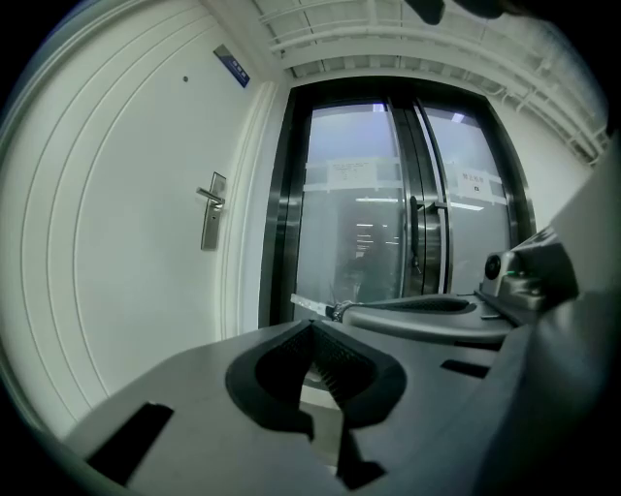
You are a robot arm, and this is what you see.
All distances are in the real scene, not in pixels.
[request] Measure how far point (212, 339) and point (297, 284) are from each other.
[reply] 55 cm
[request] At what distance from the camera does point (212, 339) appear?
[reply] 51 cm
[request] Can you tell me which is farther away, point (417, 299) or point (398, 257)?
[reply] Point (398, 257)
